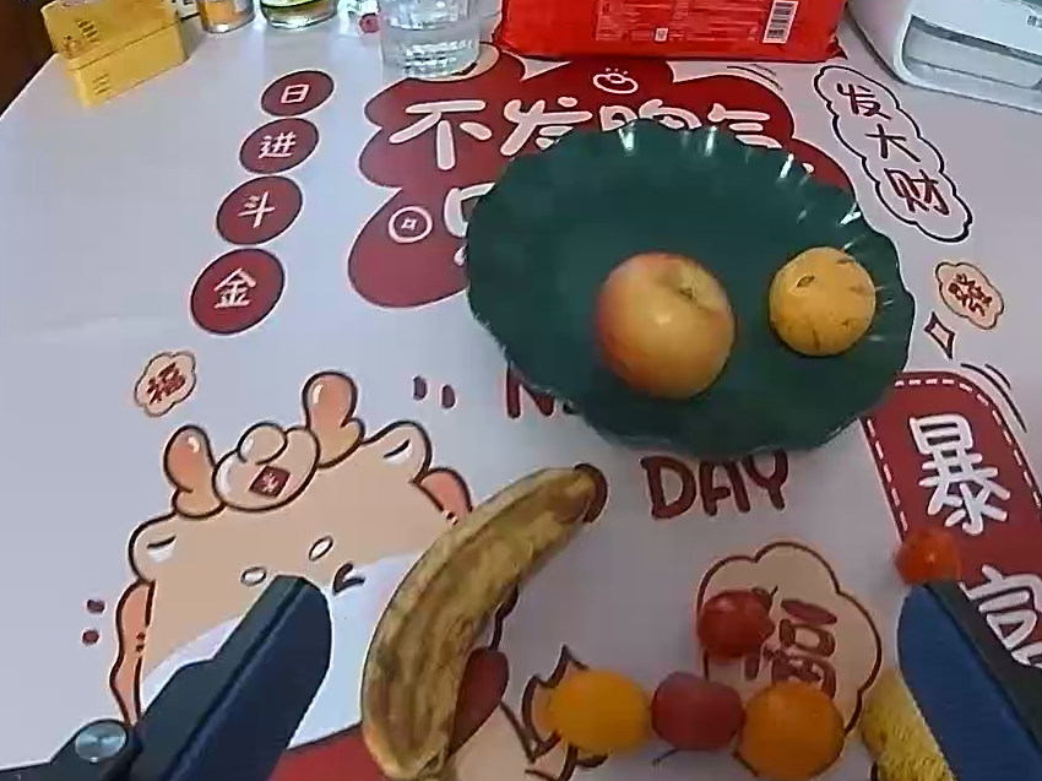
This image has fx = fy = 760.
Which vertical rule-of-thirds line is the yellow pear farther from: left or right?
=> Left
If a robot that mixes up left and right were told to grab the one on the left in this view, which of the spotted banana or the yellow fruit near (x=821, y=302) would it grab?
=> The yellow fruit
